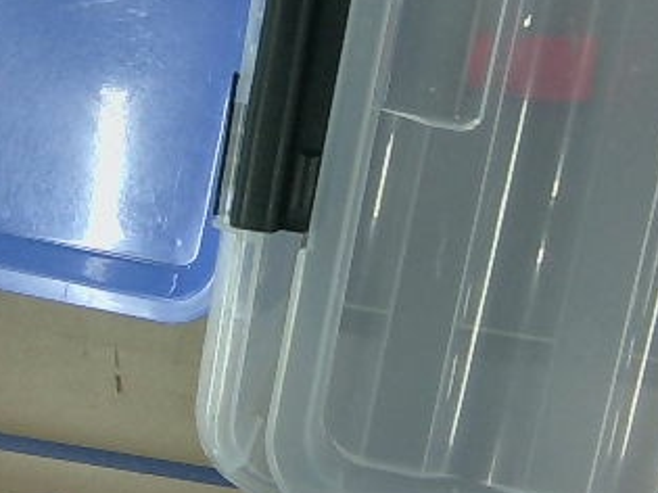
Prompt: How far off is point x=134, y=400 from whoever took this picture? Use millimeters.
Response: Estimated at 546mm.

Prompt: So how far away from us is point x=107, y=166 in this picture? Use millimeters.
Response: I'd estimate 518mm.

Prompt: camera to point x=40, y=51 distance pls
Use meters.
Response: Close to 0.506m.

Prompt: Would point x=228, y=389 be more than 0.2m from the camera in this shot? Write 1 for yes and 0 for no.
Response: 1

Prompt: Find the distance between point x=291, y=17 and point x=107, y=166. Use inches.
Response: Approximately 8.6in.

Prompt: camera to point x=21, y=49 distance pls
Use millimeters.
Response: It's about 505mm away.

